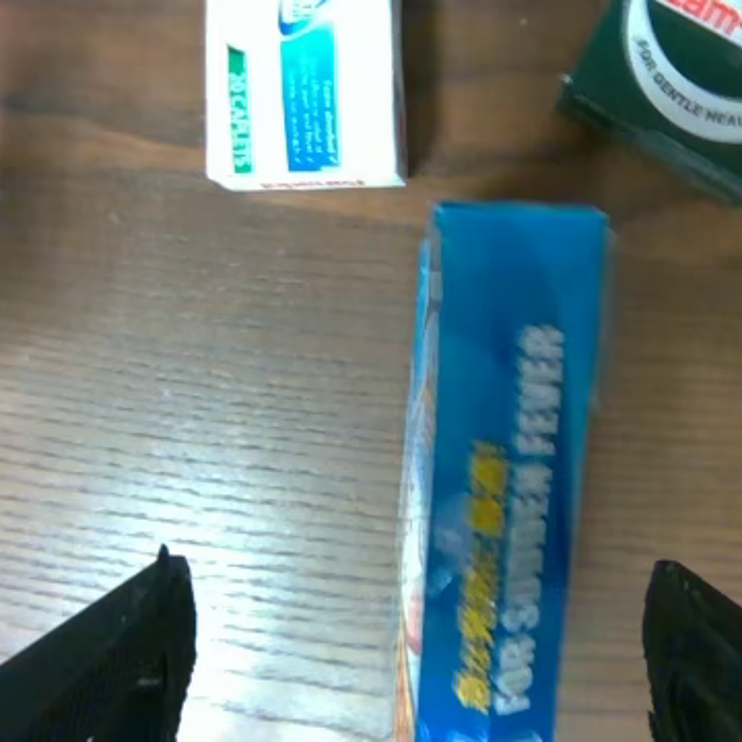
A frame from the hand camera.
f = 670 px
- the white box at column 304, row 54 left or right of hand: left
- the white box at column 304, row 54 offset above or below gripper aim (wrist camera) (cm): up by 7
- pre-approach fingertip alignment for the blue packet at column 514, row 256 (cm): right by 1 / up by 5
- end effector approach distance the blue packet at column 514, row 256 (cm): 2
